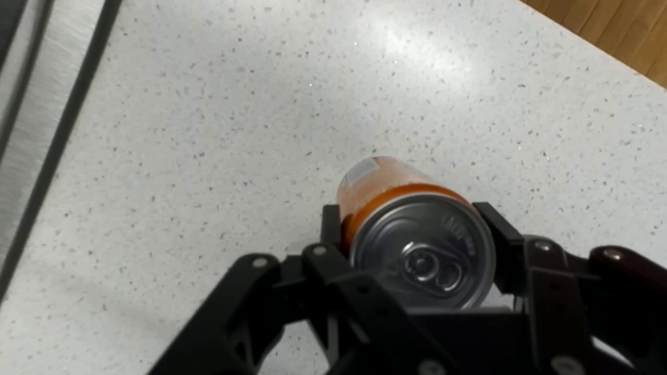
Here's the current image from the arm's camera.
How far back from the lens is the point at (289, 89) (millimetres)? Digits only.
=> 229
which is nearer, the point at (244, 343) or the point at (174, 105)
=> point at (244, 343)
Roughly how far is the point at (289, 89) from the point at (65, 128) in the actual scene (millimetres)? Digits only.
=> 132
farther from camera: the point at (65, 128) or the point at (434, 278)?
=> point at (65, 128)
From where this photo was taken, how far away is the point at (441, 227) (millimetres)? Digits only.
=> 132
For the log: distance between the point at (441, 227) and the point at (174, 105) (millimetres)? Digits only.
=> 175
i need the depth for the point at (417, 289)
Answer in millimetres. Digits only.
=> 133
